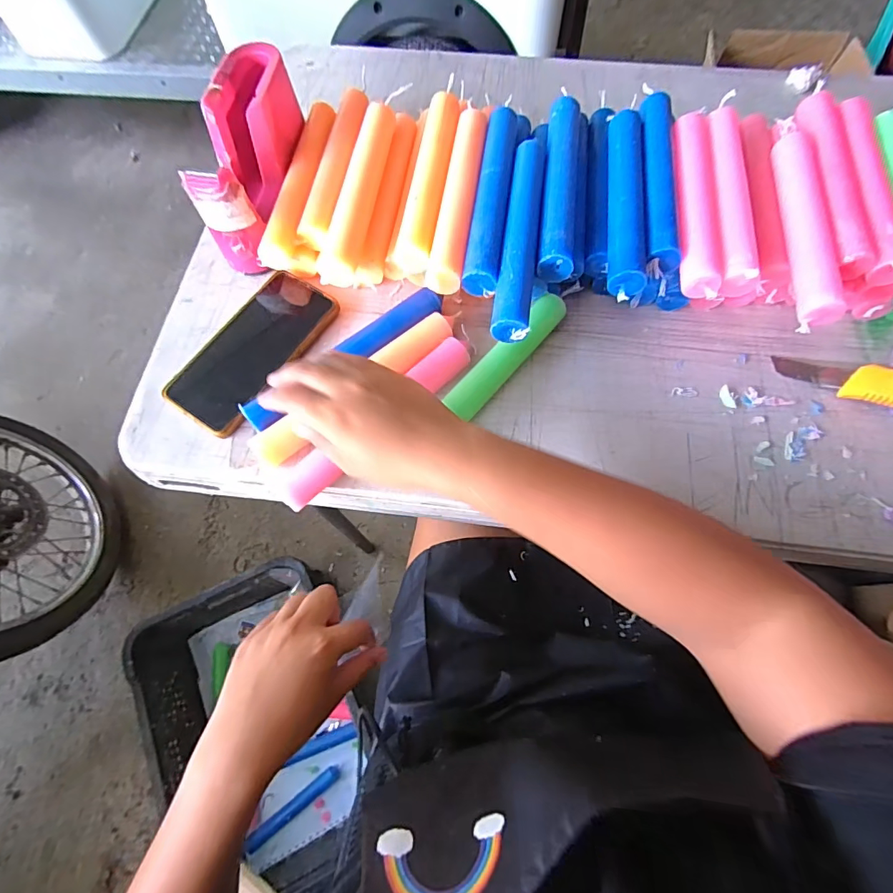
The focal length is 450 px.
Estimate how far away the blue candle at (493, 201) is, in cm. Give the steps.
Endpoints: (507, 107), (476, 297)
True span ≈ 16.8 cm
Span in the image = √((507 - 476)² + (297 - 107)²) = 193 px
Distance from the camera = focal length · true span / span in the image = 450 · 16.8 / 193 = 39.2 cm
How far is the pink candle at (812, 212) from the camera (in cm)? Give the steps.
Endpoints: (786, 120), (824, 325)
True span ≈ 17.3 cm
Span in the image = √((824 - 786)² + (325 - 120)²) = 208 px
Distance from the camera = focal length · true span / span in the image = 450 · 17.3 / 208 = 37.4 cm
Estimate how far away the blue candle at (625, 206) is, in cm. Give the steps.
Endpoints: (627, 109), (625, 301)
True span ≈ 16.5 cm
Span in the image = √((627 - 625)² + (301 - 109)²) = 192 px
Distance from the camera = focal length · true span / span in the image = 450 · 16.5 / 192 = 38.7 cm
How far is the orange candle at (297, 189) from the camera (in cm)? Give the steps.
Endpoints: (316, 102), (295, 273)
True span ≈ 16.8 cm
Span in the image = √((316 - 295)² + (273 - 102)²) = 172 px
Distance from the camera = focal length · true span / span in the image = 450 · 16.8 / 172 = 44.0 cm
